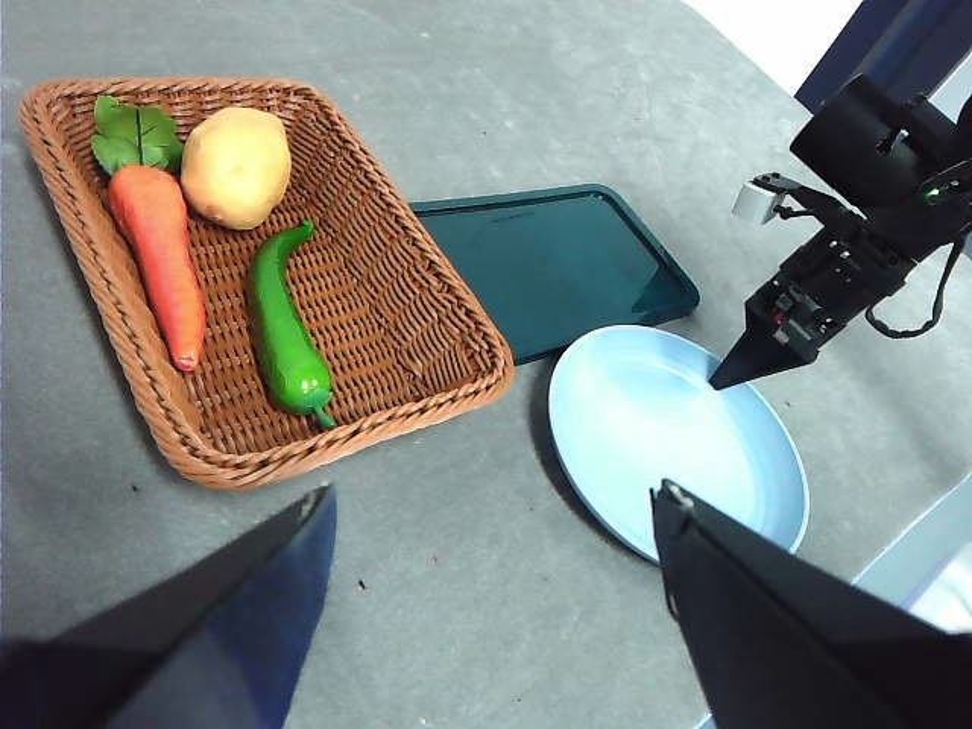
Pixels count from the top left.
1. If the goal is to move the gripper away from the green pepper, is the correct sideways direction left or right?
right
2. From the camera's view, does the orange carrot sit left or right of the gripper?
left
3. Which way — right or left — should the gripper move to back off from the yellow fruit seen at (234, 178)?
right
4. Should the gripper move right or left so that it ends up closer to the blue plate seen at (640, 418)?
right
